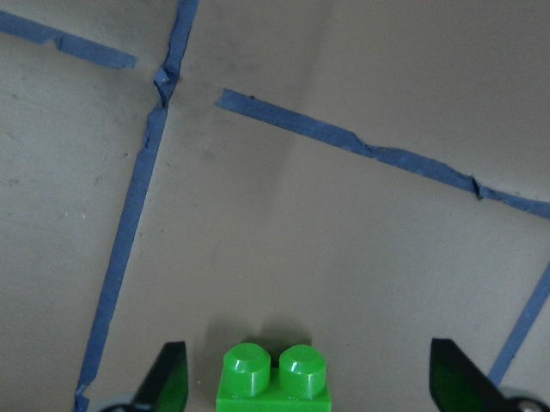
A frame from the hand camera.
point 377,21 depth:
20 centimetres
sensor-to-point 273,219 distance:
22 centimetres
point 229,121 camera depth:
21 centimetres
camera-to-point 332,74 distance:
20 centimetres
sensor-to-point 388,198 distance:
22 centimetres
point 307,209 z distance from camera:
22 centimetres
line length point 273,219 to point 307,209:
2 centimetres
